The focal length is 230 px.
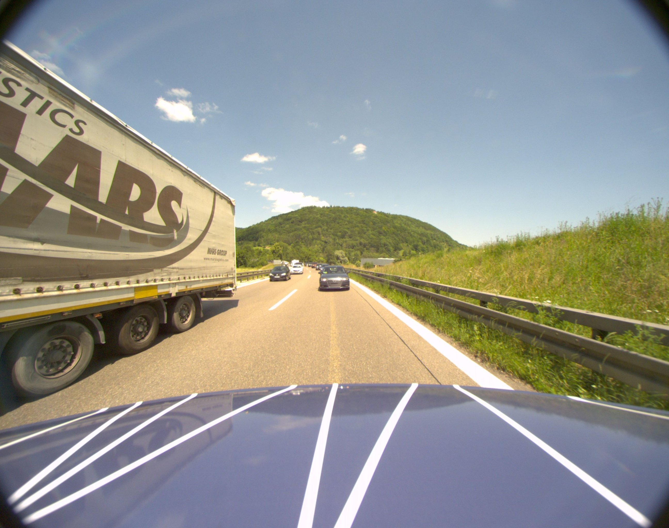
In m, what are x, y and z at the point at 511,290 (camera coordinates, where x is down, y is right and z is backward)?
(0.63, 4.67, -6.23)

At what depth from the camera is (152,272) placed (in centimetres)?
454

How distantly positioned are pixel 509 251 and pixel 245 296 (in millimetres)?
13569

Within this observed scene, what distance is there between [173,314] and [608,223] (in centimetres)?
1330

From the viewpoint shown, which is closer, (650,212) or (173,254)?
(173,254)

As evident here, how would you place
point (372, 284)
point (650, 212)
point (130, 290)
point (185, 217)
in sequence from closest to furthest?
point (130, 290), point (185, 217), point (650, 212), point (372, 284)

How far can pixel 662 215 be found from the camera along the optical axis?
23.1 feet

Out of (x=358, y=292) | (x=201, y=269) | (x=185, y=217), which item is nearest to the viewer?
(x=185, y=217)

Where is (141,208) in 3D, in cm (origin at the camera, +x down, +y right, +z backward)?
(-108, -359, -434)

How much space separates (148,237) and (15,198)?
1.87 metres

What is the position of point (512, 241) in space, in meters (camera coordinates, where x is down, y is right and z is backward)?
(-1.32, 9.52, -12.64)

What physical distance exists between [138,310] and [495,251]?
14.6 metres

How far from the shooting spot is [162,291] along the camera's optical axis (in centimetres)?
478

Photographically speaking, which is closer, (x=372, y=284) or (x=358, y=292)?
(x=358, y=292)

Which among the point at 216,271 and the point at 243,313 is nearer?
the point at 216,271

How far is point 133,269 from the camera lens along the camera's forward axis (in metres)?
4.08

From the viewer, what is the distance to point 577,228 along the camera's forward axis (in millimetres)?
9588

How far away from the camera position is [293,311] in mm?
8301

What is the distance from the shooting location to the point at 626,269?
18.0 ft

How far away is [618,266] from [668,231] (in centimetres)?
166

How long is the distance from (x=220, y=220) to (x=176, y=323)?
3418 mm

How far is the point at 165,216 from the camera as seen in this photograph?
16.2 feet

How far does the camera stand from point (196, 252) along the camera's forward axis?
6.06 meters
